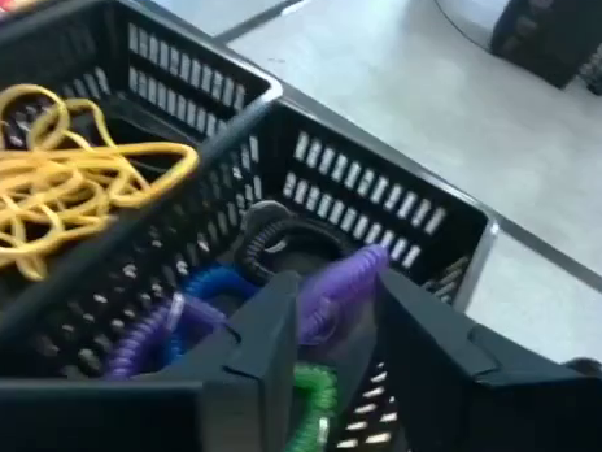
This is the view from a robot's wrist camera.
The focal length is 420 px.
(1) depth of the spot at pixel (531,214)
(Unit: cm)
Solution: approx. 167 cm
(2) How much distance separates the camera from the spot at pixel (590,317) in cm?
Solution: approx. 144 cm
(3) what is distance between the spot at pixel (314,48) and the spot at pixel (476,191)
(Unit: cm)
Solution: approx. 103 cm
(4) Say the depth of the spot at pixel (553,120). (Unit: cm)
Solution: approx. 208 cm
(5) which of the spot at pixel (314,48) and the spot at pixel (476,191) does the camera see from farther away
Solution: the spot at pixel (314,48)
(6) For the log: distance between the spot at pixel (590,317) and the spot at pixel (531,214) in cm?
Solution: approx. 43 cm
